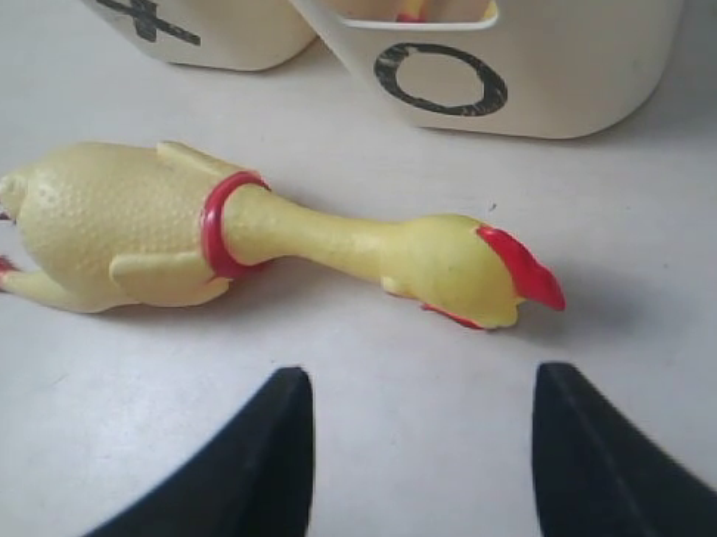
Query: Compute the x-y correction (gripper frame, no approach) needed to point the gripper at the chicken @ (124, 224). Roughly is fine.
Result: left: 14 cm, down: 5 cm
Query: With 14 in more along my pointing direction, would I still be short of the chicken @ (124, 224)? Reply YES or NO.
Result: NO
